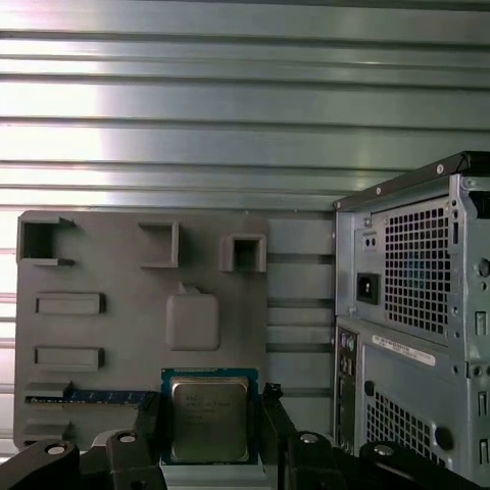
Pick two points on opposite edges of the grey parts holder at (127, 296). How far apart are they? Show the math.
True span ≈ 21.7 cm
Opposite edges: (16, 328), (264, 331)
Apparent span = sqrt((264 - 16)^2 + (331 - 328)^2) = 248 px
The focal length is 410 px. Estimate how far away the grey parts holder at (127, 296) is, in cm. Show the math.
Depth = focal length * true span / apparent span = 410 * 21.7 / 248 = 35.9 cm
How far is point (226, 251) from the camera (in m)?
0.325
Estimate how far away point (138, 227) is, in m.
0.356
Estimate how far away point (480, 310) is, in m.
0.192
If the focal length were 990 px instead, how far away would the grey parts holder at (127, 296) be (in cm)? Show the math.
Depth = focal length * true span / apparent span = 990 * 21.7 / 248 = 86.6 cm
